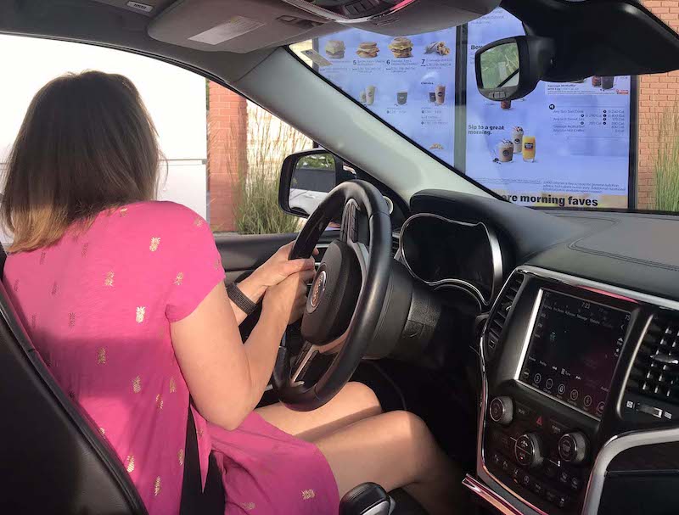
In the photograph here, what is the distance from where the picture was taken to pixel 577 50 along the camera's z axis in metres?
1.58

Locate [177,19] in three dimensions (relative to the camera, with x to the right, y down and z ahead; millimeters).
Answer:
(-427, -630, 1839)

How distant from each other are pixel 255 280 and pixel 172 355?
0.52m

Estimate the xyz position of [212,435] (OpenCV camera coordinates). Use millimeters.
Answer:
(-296, 416, 1626)

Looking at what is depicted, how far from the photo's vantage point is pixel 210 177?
7188mm

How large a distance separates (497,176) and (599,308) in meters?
1.53

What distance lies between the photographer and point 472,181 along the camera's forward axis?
2299mm

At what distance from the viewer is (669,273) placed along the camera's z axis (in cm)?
128

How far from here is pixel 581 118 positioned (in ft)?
25.5

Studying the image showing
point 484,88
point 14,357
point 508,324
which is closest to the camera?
point 14,357

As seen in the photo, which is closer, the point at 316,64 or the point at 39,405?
the point at 39,405

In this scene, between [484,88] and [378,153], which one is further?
[378,153]

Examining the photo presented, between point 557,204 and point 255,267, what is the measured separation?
1.09 meters

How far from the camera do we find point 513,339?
4.79 feet

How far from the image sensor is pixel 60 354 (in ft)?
3.86

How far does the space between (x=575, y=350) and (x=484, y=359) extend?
0.25 meters

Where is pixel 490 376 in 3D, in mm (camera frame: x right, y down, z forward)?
(326, 257, 1507)

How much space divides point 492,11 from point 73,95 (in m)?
0.95

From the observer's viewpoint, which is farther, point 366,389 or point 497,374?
point 366,389

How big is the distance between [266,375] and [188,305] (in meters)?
0.33

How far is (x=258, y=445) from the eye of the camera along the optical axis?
1.58 m

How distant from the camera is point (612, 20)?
4.69 feet

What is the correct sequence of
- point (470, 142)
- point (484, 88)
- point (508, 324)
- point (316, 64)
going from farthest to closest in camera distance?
point (470, 142) > point (316, 64) > point (484, 88) > point (508, 324)
